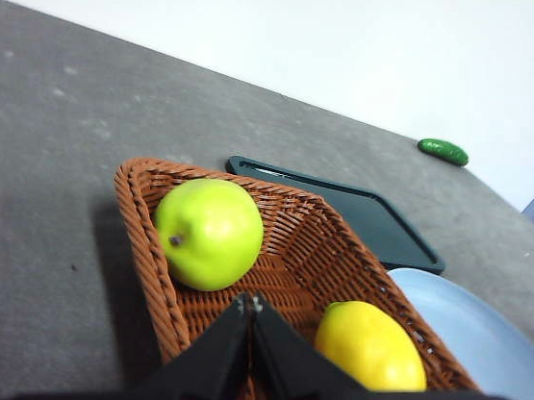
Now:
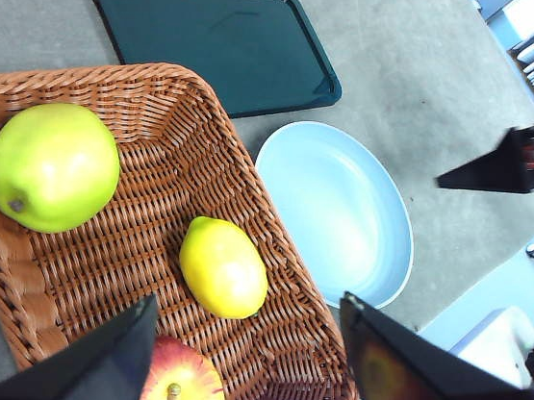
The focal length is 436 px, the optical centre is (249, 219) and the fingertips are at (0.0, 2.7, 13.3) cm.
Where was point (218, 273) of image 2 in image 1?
[369, 344]
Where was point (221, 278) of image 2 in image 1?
[373, 350]
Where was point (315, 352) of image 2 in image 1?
out of view
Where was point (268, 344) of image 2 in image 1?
out of view
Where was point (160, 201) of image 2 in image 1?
[287, 304]
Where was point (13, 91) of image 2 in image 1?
[180, 175]
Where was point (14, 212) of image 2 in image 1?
[173, 248]
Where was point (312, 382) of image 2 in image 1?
out of view
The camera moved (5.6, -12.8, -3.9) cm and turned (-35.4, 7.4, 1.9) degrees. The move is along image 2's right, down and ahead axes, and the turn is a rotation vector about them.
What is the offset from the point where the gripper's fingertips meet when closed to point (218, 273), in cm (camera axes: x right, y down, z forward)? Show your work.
Same point in image 1: (369, 344)
Lens distortion: small
Corrected for the turn = (369, 344) rotated by (35.4, -7.4, -1.9) degrees = (310, 62)
Parallax in y = 62 - 273 = -211 px
Pixels from centre = 62 - 219 = -157 px
Depth = (focal length * move down - pixels from centre * move ahead) / parallax = (436 * (-12.8) - (-157) * (-3.9)) / (-211) = (-5580.8 - 612.3) / (-211) = -6193.1 / (-211) = 29.4 cm
Right of the camera = (x - centre x) * depth / focal length = (218 - 249) * 29.4 / 436 = -2.1 cm
Down from the camera = (y - centre y) * depth / focal length = (273 - 219) * 29.4 / 436 = 3.6 cm
Offset = (right, down, depth) - fingertips = (-2.1, 3.6, 29.4) - (0.0, 2.7, 13.3) = (-2.1, 0.9, 16.1) cm
Would closing now pinch that exact spot? no
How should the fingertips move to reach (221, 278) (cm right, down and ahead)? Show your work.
Same point in image 1: (373, 350)
Lens distortion: small
Corrected for the turn = (373, 350) rotated by (35.4, -7.4, -1.9) degrees = (313, 68)
Parallax in y = 68 - 278 = -210 px
Pixels from centre = 68 - 219 = -151 px
Depth = (focal length * move down - pixels from centre * move ahead) / parallax = (436 * (-12.8) - (-151) * (-3.9)) / (-210) = (-5580.8 - 588.9) / (-210) = -6169.7 / (-210) = 29.4 cm
Right of the camera = (x - centre x) * depth / focal length = (221 - 249) * 29.4 / 436 = -1.9 cm
Down from the camera = (y - centre y) * depth / focal length = (278 - 219) * 29.4 / 436 = 4.0 cm
Offset = (right, down, depth) - fingertips = (-1.9, 4.0, 29.4) - (0.0, 2.7, 13.3) = (-1.9, 1.3, 16.1) cm
Would closing now pinch that exact spot? no
